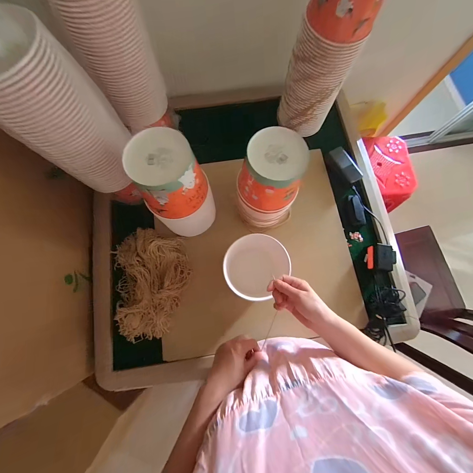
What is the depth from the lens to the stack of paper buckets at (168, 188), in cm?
52.3
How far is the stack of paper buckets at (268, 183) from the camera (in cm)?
56.1
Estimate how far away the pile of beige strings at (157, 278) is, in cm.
60.7
